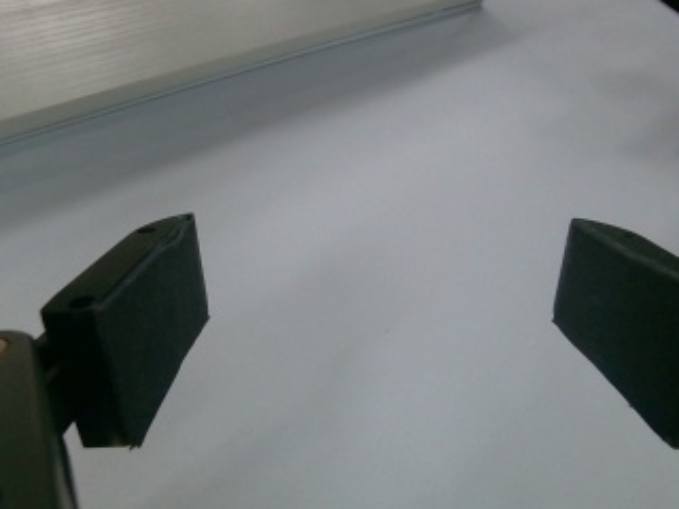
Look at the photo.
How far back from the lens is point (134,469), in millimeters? Approx. 152mm
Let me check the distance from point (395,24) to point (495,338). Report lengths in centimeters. Approx. 22.9cm
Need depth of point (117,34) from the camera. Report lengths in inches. Approx. 9.5in
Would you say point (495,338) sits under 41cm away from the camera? Yes
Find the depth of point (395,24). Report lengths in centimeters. Approx. 31.9cm
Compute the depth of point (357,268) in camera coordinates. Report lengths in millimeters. Approx. 214mm
